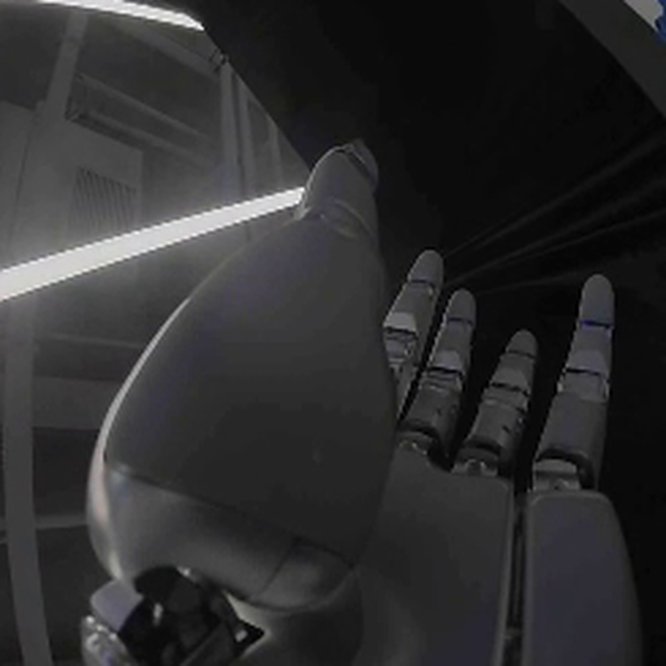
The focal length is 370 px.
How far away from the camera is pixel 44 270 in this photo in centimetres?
97.0

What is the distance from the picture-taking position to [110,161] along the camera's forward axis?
1.587 metres

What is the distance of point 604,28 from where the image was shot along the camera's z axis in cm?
29.4

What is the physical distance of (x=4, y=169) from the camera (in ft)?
3.901
